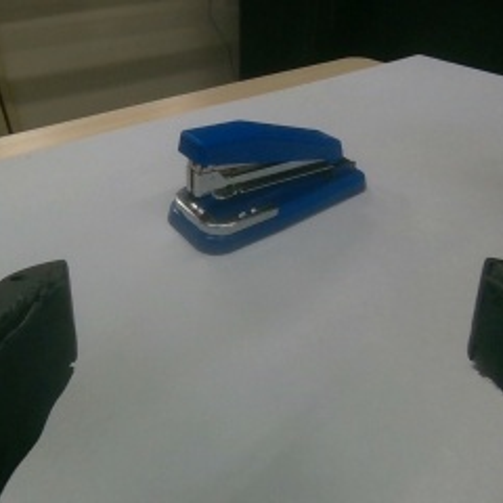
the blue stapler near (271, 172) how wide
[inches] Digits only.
2.7

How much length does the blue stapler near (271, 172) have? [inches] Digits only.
4.5

